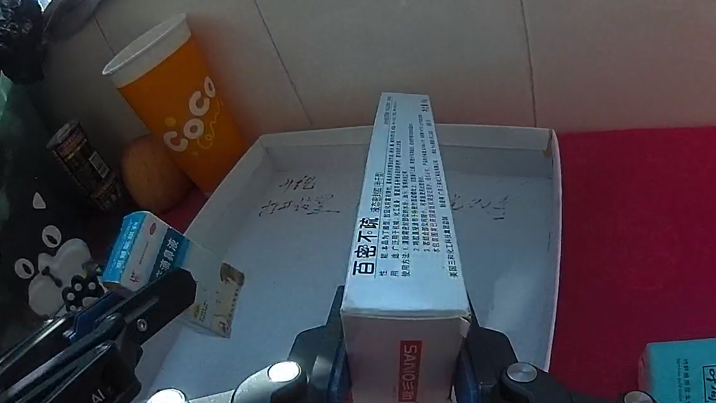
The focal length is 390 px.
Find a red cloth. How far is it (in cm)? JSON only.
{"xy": [706, 231], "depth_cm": 19.9}
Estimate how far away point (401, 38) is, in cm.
27.6
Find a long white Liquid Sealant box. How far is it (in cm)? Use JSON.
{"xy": [405, 312], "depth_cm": 8.2}
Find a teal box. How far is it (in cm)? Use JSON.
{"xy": [706, 375], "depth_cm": 12.2}
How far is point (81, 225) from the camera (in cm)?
33.1
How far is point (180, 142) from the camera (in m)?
0.29
